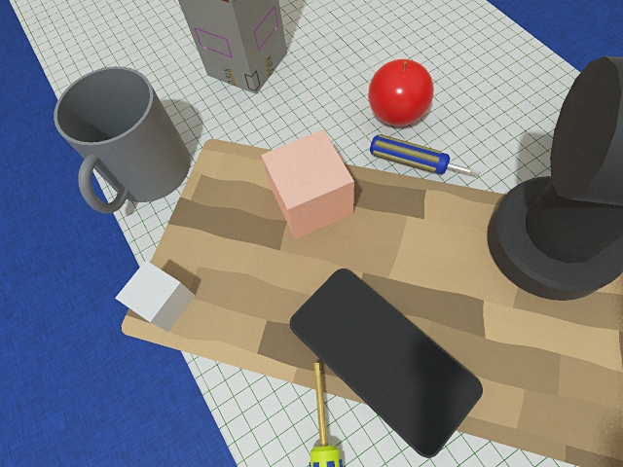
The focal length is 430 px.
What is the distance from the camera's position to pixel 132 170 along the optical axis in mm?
399

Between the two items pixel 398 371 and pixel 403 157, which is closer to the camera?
pixel 398 371

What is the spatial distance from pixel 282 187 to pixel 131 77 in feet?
0.599

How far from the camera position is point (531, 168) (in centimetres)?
43.2

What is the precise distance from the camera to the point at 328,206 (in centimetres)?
38.8

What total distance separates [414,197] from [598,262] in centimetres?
16.5

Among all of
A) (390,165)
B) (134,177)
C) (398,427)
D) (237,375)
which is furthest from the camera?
(390,165)

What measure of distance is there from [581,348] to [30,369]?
111.9 cm

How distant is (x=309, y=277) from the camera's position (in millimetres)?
401

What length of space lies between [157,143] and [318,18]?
288mm

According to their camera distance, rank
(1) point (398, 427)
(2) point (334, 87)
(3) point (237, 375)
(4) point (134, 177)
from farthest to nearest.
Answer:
1. (2) point (334, 87)
2. (4) point (134, 177)
3. (3) point (237, 375)
4. (1) point (398, 427)

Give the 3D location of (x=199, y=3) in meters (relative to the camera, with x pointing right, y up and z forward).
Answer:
(-0.110, 0.225, 0.416)

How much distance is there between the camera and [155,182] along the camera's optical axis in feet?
1.397

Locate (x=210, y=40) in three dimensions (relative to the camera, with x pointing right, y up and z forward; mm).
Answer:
(-108, 207, 456)

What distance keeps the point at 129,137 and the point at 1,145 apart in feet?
4.043

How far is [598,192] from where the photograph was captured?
24.2 centimetres

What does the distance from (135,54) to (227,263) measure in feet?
1.057

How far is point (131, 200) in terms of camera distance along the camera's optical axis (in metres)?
0.451

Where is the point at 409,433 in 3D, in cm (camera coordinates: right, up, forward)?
(7.6, -15.6, 33.2)

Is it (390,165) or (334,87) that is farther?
(334,87)

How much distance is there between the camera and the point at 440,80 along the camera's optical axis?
48.9 cm

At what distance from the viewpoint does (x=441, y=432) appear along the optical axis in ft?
1.085

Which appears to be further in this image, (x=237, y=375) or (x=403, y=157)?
(x=403, y=157)
